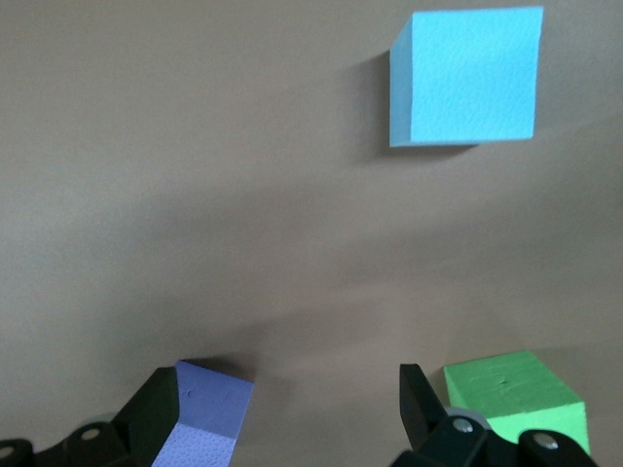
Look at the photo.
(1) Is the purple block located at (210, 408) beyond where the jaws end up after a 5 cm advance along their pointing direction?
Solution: Yes.
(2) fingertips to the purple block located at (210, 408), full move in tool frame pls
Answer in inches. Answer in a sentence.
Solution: The fingertips will meet the purple block located at (210, 408) after a gripper-frame move of 2.2 in left, 2.5 in down and 2.9 in forward.
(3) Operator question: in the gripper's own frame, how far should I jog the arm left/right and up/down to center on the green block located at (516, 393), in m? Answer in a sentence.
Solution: The in-plane displacement from the gripper axis to the green block located at (516, 393) amounts to 0.140 m right and 0.049 m down.
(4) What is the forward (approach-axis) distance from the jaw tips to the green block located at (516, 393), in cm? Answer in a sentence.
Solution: The axial distance from the jaws to the green block located at (516, 393) is 6.7 cm.
